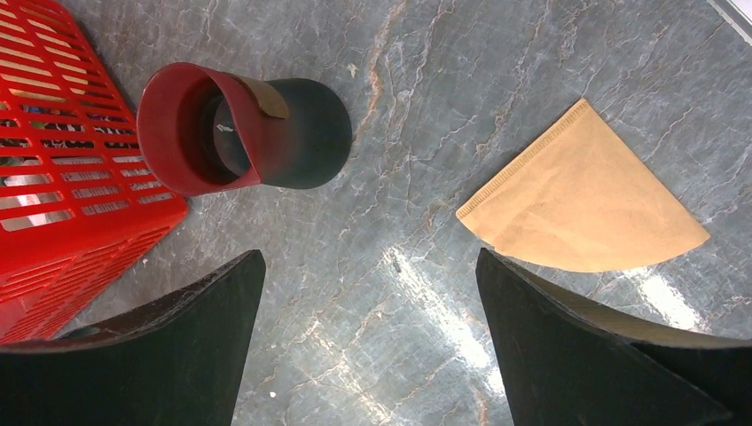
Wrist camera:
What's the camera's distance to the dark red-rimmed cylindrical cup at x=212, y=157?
about 25.7 centimetres
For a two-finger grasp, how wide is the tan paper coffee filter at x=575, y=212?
about 9.2 centimetres
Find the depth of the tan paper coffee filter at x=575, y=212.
about 26.1 centimetres
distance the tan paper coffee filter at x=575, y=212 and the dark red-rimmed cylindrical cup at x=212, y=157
about 25.1 centimetres
